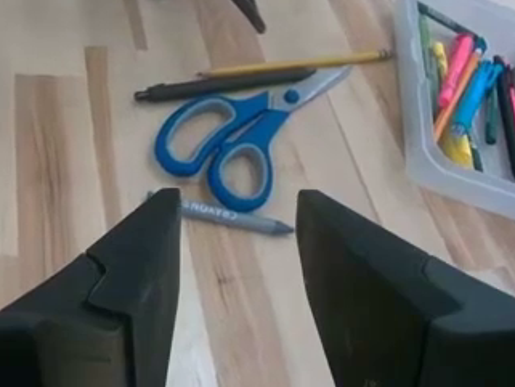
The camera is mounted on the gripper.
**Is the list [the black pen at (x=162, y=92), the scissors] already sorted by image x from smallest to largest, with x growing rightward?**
yes

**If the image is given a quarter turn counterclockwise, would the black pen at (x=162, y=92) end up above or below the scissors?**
below

